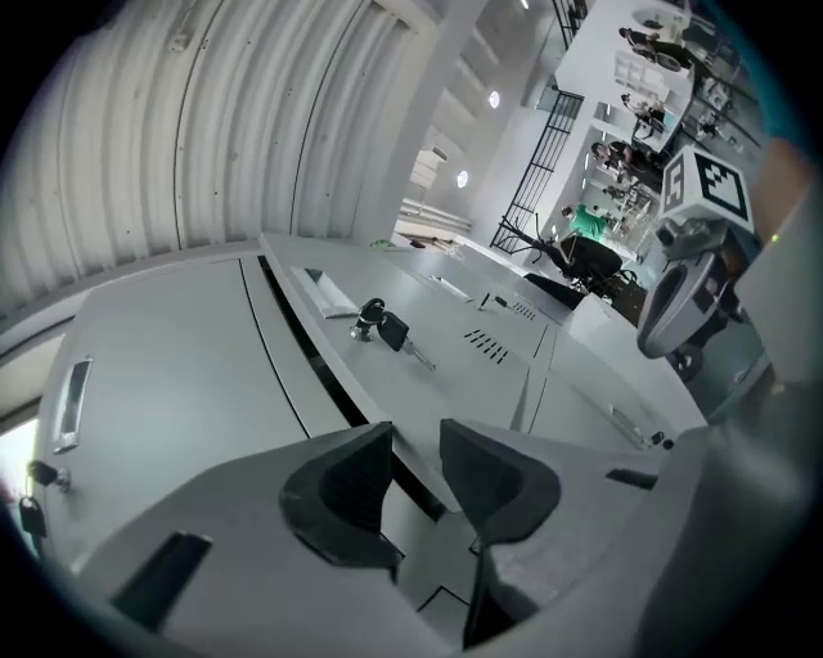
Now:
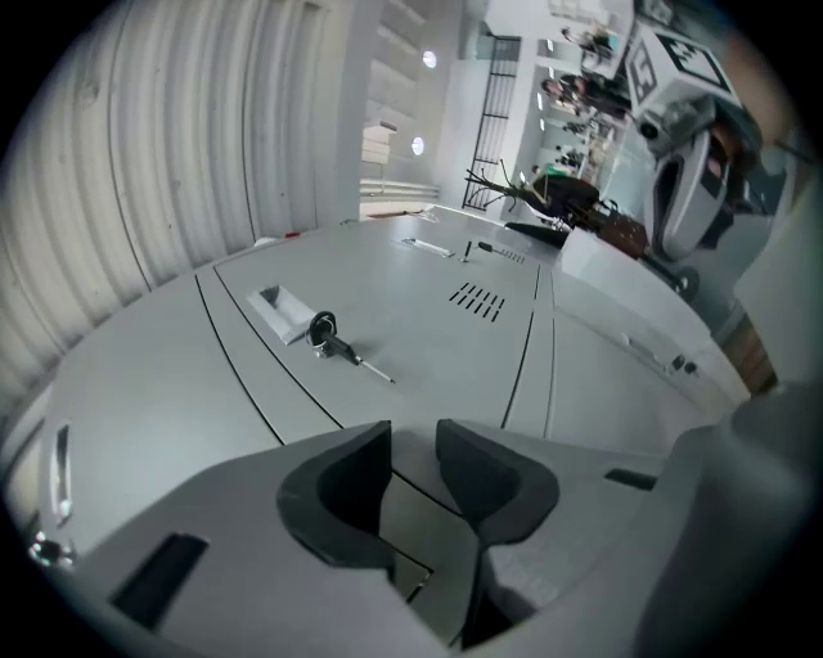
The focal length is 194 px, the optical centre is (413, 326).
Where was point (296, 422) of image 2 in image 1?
[319, 414]
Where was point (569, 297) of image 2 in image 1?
[567, 360]
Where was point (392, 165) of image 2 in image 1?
[434, 191]
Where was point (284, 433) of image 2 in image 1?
[308, 421]
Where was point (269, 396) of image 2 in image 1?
[299, 387]
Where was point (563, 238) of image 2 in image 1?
[578, 300]
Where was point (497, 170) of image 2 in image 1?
[530, 220]
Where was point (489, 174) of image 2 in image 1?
[522, 223]
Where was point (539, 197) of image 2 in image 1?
[564, 256]
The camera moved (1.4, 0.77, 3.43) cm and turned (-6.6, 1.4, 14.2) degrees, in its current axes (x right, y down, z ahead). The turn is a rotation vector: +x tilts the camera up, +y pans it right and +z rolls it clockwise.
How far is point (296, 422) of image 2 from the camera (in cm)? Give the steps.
Match in image 1: (319, 414)
Lens distortion: too large to triangulate
Depth by eye ≈ 9.9 cm
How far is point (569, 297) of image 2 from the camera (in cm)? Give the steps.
Match in image 1: (567, 360)
Lens distortion: too large to triangulate
Depth by eye ≈ 30.9 cm
